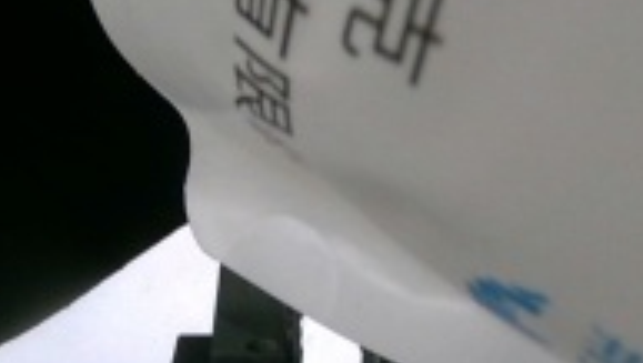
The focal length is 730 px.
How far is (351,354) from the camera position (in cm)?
27.9

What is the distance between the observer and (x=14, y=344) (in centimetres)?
34.6

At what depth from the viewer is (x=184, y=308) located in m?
0.33

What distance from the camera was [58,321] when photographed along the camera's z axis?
1.163 feet

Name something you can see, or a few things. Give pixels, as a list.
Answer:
- pouch (594, 111)
